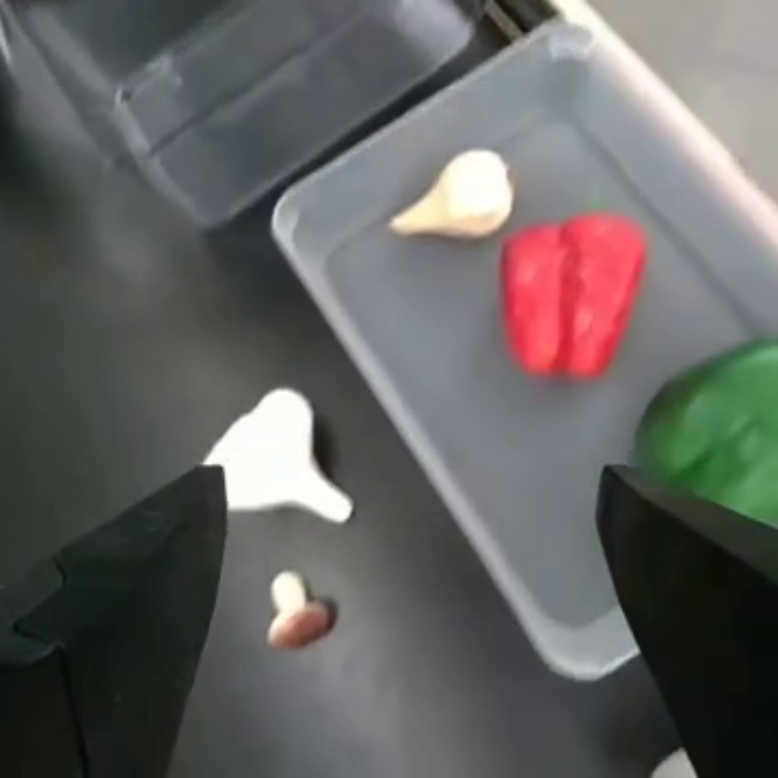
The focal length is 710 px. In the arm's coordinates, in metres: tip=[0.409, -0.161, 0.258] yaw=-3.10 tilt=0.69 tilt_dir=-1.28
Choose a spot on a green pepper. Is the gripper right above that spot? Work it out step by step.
Green pepper: pixel (755, 431)
Going straight down, the gripper lands at: (488, 581)
Error right in the picture ≈ 0.109 m
Error up in the picture ≈ 0.054 m
Picture right, in the arm's axes = (cos(yaw), sin(yaw)) = (cos(-3.10), sin(-3.10)) = (-0.999, -0.042)
Picture up, in the arm's axes = (-sin(yaw), cos(yaw)) = (0.042, -0.999)
Move = error right × picture right + error up × picture up = 0.109 × (-0.999, -0.042) + 0.054 × (0.042, -0.999) = (-0.107, -0.059) m
Goal = tip + move = (0.409, -0.161) + (-0.107, -0.059) = (0.302, -0.220) m
Distance to move = √((-0.107)² + (-0.059)²) = 0.122 m
Lined up (within 0.02 m)? 0.122 ≥ 0.02, so no
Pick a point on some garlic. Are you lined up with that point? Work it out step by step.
Garlic: pixel (459, 199)
Going straight down, the gripper lands at: (488, 581)
Error right in the picture ≈ -0.004 m
Error up in the picture ≈ 0.188 m
Picture right, in the arm's axes = (cos(yaw), sin(yaw)) = (cos(-3.10), sin(-3.10)) = (-0.999, -0.042)
Picture up, in the arm's axes = (-sin(yaw), cos(yaw)) = (0.042, -0.999)
Move = error right × picture right + error up × picture up = -0.004 × (-0.999, -0.042) + 0.188 × (0.042, -0.999) = (0.012, -0.188) m
Goal = tip + move = (0.409, -0.161) + (0.012, -0.188) = (0.421, -0.349) m
Distance to move = √(0.012² + (-0.188)²) = 0.188 m
Lined up (within 0.02 m)? 0.188 ≥ 0.02, so no
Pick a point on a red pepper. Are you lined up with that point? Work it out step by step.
Red pepper: pixel (575, 292)
Going straight down, the gripper lands at: (488, 581)
Error right in the picture ≈ 0.047 m
Error up in the picture ≈ 0.122 m
Picture right, in the arm's axes = (cos(yaw), sin(yaw)) = (cos(-3.10), sin(-3.10)) = (-0.999, -0.042)
Picture up, in the arm's axes = (-sin(yaw), cos(yaw)) = (0.042, -0.999)
Move = error right × picture right + error up × picture up = 0.047 × (-0.999, -0.042) + 0.122 × (0.042, -0.999) = (-0.042, -0.124) m
Goal = tip + move = (0.409, -0.161) + (-0.042, -0.124) = (0.367, -0.285) m
Distance to move = √((-0.042)² + (-0.124)²) = 0.131 m
Lined up (within 0.02 m)? 0.131 ≥ 0.02, so no
